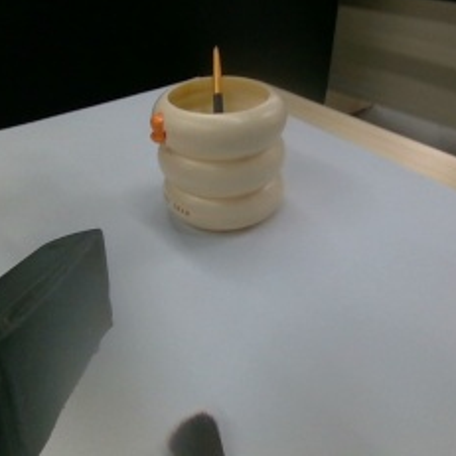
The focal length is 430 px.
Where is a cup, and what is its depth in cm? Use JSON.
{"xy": [220, 152], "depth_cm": 29.9}
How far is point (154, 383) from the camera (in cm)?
23.8
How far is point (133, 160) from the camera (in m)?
0.45
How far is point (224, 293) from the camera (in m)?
0.29
